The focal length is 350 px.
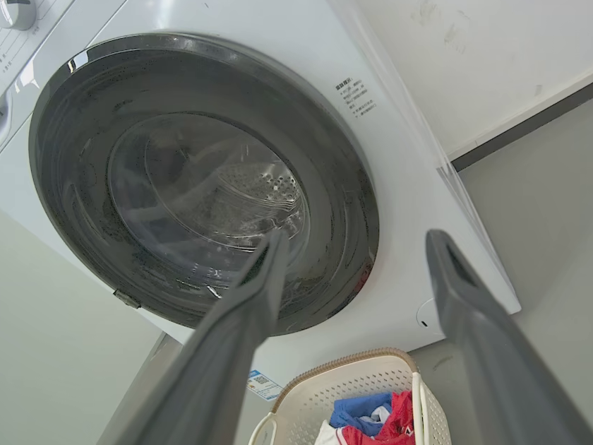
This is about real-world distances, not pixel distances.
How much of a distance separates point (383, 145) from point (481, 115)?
0.692 meters

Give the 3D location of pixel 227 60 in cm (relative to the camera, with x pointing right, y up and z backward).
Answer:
(-6.9, 16.5, -36.6)

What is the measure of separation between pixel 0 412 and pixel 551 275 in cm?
147.4

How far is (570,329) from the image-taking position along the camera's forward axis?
50.6cm

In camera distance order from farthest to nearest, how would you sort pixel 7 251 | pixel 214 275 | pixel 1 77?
pixel 7 251, pixel 214 275, pixel 1 77

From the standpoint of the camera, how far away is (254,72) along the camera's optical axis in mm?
368

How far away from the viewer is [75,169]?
20.30 inches

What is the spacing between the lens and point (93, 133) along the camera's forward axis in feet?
1.572

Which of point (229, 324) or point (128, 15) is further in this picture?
point (128, 15)

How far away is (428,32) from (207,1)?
692 millimetres

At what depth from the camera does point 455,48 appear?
0.860m

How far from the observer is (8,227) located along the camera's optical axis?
130.6 cm

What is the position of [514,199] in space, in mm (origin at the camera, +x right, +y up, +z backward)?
(541, 58, -798)

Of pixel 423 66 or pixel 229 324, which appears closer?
pixel 229 324

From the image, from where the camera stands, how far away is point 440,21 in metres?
0.836

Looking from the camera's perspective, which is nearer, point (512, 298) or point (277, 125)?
point (277, 125)

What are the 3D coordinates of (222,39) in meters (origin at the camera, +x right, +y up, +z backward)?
(-0.082, 0.204, -0.402)

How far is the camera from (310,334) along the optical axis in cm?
67.3

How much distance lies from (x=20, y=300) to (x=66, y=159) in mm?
1003

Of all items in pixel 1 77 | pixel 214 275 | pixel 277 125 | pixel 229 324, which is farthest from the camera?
pixel 214 275

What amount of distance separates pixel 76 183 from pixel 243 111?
0.278 m

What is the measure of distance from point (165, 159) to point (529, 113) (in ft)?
3.082

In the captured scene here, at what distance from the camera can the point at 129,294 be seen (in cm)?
63.0
